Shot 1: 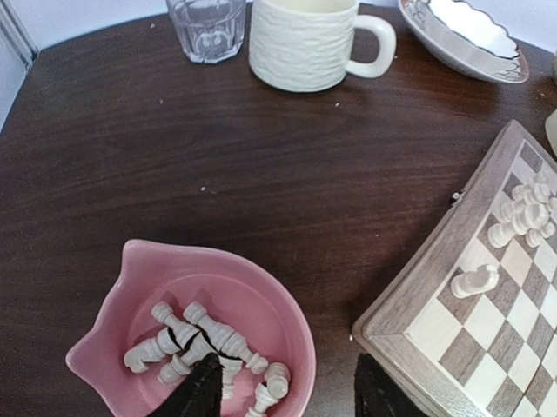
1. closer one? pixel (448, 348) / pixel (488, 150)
Pixel (448, 348).
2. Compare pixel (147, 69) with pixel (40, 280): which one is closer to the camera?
Pixel (40, 280).
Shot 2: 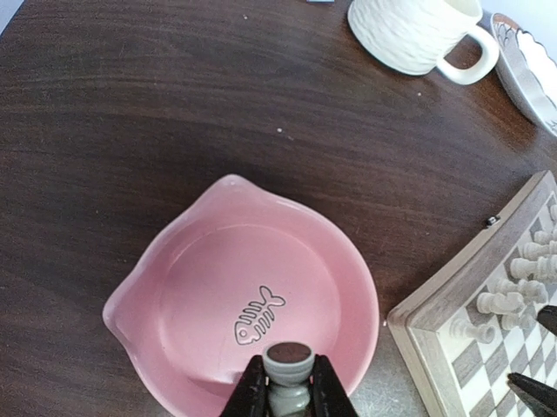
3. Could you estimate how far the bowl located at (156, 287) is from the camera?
Approx. 6 in.
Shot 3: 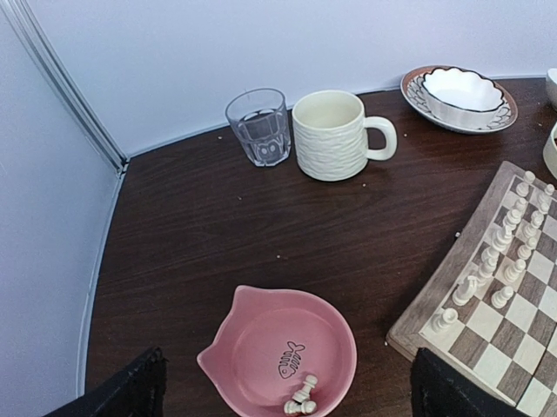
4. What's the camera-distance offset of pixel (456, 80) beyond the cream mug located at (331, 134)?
Approx. 4 in.
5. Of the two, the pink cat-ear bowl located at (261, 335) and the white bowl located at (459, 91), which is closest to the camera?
The pink cat-ear bowl.
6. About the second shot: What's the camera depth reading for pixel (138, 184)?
Approx. 6 in.
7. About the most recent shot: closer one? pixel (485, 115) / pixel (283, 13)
Pixel (485, 115).
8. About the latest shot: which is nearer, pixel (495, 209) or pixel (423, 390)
Pixel (423, 390).
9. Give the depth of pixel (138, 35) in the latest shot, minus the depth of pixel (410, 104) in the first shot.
4 in.
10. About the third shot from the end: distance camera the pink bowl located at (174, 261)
Approx. 6 in.
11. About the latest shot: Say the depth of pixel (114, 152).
Approx. 21 in.
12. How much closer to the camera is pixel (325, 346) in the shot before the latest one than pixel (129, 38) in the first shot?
5 in.
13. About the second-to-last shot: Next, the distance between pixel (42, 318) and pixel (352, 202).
Approx. 9 in.
